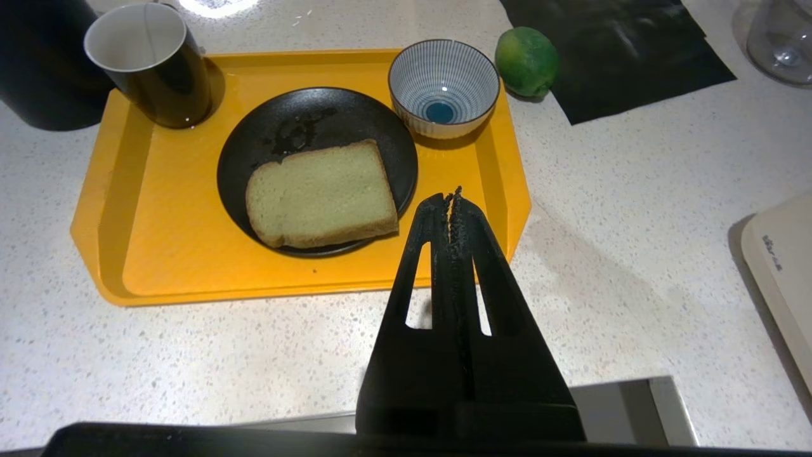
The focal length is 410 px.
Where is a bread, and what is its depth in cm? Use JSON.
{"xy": [320, 204], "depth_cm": 38.0}
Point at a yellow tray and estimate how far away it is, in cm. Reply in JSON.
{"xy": [167, 252], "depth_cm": 38.6}
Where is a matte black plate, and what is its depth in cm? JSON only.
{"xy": [317, 118], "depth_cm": 44.6}
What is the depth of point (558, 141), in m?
0.465
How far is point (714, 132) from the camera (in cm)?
48.0
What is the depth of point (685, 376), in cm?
36.3
